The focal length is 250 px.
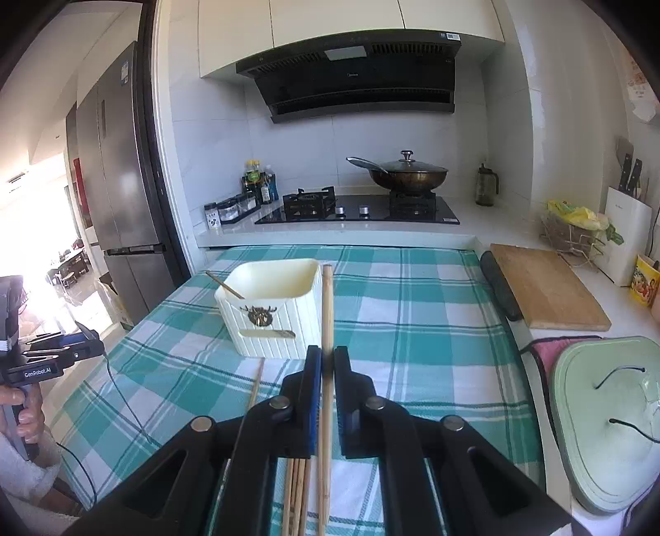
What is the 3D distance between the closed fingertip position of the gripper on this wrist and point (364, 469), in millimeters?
218

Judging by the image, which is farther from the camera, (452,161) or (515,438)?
(452,161)

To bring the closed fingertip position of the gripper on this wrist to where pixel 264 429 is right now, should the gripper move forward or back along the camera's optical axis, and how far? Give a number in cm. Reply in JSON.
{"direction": "back", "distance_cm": 6.7}

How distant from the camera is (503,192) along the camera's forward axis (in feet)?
2.700

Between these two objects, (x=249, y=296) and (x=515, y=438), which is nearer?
(x=515, y=438)

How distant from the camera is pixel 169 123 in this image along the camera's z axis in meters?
0.682

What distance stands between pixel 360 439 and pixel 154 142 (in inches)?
42.40

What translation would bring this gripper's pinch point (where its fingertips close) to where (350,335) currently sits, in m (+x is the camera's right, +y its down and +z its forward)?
(0.044, 0.055, 0.323)

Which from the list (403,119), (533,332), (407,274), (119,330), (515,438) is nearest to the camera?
(515,438)

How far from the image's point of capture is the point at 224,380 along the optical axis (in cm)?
38.0

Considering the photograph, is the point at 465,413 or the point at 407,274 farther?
the point at 407,274

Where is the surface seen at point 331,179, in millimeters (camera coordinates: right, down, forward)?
(33, -557, 1257)

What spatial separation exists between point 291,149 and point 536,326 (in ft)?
4.361

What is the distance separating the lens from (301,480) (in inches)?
9.12

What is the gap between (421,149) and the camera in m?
1.046

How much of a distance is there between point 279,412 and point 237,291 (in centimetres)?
40.0

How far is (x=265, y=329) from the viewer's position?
0.384 meters

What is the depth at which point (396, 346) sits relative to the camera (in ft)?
1.343

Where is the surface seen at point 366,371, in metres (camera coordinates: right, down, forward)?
(0.064, 0.135, 0.377)

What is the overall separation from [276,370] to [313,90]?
1141mm

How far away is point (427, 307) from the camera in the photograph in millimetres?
489

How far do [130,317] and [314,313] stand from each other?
5.976ft

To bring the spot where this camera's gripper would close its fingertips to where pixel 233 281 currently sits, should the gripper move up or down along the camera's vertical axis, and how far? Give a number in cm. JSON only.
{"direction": "up", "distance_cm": 4.3}

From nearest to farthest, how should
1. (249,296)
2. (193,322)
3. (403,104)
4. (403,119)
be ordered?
(249,296) < (193,322) < (403,104) < (403,119)

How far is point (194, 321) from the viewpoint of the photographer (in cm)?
53.3

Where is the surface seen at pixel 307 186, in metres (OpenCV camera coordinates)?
(-0.097, -0.539, 1.313)

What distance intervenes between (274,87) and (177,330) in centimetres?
109.7
